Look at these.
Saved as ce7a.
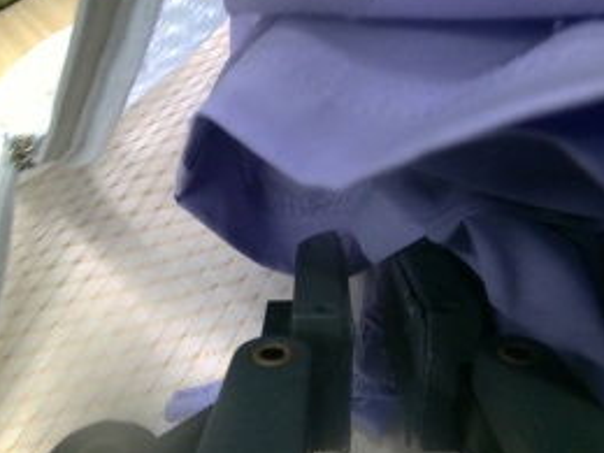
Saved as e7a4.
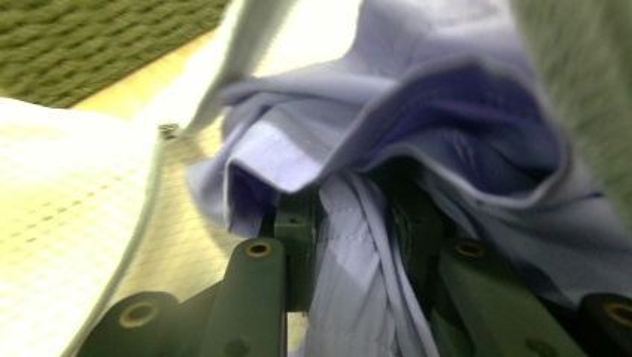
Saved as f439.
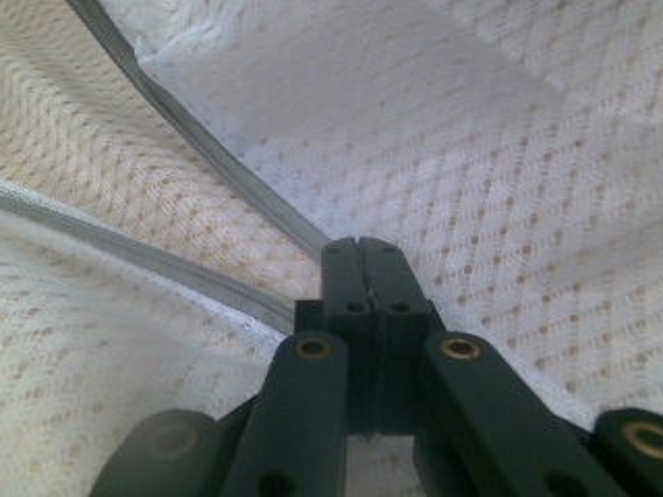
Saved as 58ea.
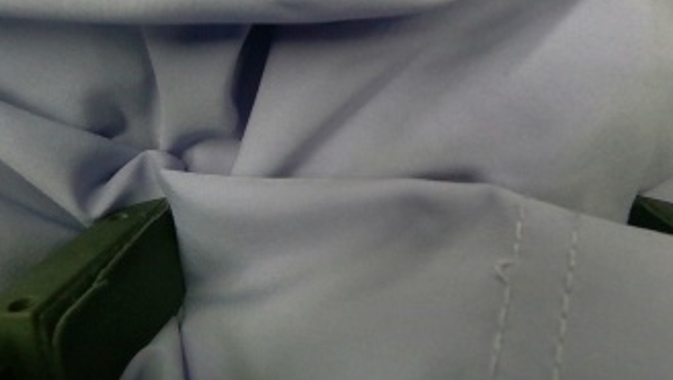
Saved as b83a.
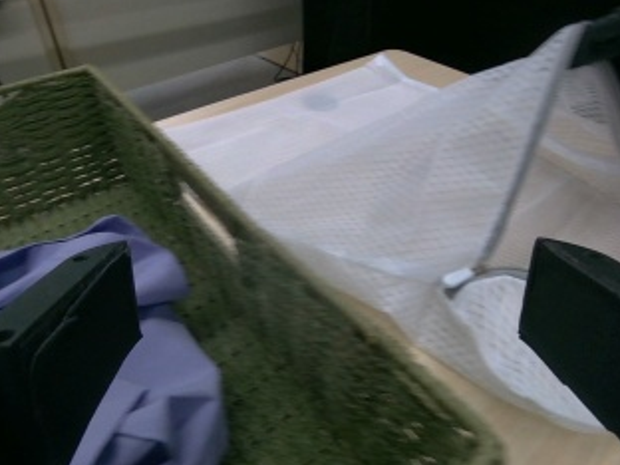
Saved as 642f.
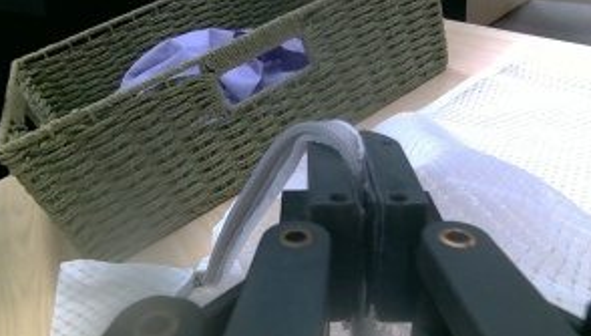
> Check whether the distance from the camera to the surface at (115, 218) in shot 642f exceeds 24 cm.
yep
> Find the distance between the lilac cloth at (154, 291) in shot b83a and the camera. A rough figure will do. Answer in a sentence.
The distance from the camera to the lilac cloth at (154, 291) in shot b83a is 24 cm.
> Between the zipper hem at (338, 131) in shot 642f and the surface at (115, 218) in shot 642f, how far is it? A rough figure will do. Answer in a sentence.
The surface at (115, 218) in shot 642f and the zipper hem at (338, 131) in shot 642f are 27 cm apart.
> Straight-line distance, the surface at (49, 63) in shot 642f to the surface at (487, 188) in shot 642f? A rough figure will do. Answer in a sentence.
The surface at (49, 63) in shot 642f and the surface at (487, 188) in shot 642f are 48 cm apart.
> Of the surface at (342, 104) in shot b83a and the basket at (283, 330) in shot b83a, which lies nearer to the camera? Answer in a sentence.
Out of the surface at (342, 104) in shot b83a and the basket at (283, 330) in shot b83a, closest to the camera is the basket at (283, 330) in shot b83a.
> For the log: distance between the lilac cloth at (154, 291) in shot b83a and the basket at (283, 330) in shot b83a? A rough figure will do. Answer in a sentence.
The segment joining the lilac cloth at (154, 291) in shot b83a and the basket at (283, 330) in shot b83a has a length of 8 cm.
